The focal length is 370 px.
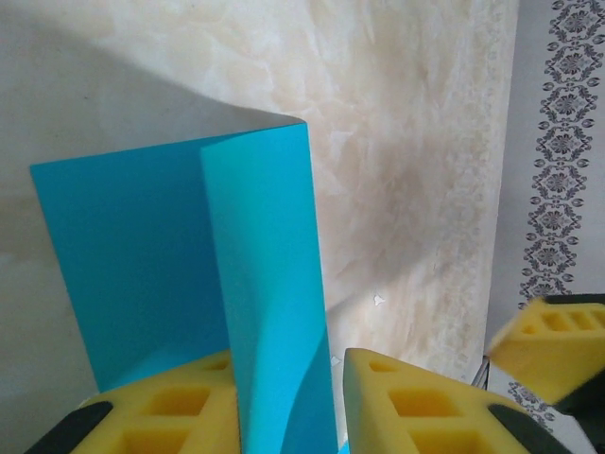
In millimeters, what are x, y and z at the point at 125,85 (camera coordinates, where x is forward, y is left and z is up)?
(88, 41, 34)

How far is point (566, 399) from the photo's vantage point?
0.18m

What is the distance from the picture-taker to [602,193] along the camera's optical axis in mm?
550

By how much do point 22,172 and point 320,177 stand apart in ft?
0.36

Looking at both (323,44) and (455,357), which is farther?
(455,357)

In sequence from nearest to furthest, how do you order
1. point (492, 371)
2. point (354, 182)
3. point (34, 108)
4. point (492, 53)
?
point (34, 108) < point (354, 182) < point (492, 53) < point (492, 371)

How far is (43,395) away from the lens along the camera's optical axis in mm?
80

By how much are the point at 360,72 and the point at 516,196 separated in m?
0.55

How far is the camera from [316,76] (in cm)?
14.9

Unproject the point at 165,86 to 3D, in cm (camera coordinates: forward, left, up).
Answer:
(9.6, 3.4, 3.7)

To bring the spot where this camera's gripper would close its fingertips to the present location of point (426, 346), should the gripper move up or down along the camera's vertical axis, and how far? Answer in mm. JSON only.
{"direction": "down", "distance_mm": 67}

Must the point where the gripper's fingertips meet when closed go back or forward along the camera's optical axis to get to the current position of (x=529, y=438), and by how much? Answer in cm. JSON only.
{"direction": "back", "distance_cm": 3.9}

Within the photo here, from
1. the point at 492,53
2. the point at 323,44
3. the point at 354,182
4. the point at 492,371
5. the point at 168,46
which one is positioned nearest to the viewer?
the point at 168,46

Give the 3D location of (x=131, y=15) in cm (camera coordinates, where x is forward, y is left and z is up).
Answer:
(8.7, 3.9, 5.1)

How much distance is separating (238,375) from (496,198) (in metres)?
0.57

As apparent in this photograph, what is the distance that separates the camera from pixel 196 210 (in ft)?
0.34

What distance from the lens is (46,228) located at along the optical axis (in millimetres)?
77

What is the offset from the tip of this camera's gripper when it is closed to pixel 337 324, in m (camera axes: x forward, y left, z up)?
(0.092, -0.019, -0.013)

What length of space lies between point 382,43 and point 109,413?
19.9 centimetres

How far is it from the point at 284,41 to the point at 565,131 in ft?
2.02

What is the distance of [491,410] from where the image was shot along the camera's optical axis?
0.203 ft

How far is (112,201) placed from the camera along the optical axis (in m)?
0.09

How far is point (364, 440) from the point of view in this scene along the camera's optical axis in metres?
0.07

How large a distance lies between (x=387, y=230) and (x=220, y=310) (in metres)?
0.14

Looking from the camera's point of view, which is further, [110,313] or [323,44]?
[323,44]

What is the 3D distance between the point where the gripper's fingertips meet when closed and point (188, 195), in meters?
0.05

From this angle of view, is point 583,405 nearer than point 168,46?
No
